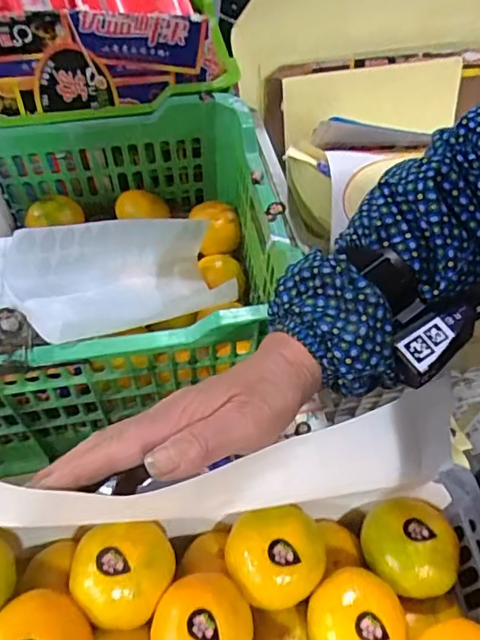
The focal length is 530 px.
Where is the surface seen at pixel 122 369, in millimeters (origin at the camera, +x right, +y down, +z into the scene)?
(-104, 44, 472)

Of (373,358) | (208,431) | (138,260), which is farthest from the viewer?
(138,260)

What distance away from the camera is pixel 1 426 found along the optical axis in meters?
0.524

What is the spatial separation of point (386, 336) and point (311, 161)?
25.8 centimetres

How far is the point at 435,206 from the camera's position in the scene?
0.334m

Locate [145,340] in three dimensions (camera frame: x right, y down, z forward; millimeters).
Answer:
(-76, 17, 428)

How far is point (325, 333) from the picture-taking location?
1.065 feet

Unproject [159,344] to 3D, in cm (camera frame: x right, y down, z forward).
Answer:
(-6.5, 1.9, 42.7)

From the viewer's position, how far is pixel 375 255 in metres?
0.353

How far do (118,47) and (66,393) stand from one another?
368 mm

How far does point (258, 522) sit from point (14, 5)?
86.0cm

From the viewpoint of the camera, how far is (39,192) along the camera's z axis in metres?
0.662

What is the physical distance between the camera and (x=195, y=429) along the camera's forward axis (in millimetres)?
283

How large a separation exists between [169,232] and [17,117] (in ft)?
0.752

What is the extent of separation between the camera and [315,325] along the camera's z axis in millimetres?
327

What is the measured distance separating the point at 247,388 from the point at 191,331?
13.5 cm

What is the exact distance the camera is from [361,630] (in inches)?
13.19

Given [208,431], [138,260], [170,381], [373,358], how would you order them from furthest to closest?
[138,260] > [170,381] > [373,358] > [208,431]

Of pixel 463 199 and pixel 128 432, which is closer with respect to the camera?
pixel 128 432

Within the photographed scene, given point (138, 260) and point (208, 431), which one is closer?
point (208, 431)

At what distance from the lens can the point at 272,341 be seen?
34.8cm

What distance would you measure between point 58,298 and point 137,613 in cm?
27.4
